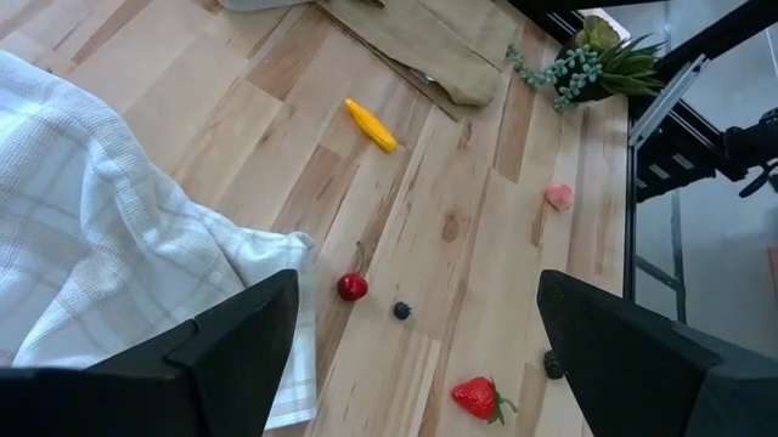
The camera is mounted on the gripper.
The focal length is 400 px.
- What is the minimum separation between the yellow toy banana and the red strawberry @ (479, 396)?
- about 8.7 in
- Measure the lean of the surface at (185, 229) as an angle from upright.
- about 62°
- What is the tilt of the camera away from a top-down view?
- about 33°
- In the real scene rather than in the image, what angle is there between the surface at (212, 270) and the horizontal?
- about 32°
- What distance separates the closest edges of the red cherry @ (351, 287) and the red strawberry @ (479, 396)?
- about 4.5 in
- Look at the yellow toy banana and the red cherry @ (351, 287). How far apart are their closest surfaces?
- about 5.2 in
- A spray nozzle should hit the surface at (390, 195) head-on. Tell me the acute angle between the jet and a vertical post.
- about 0°
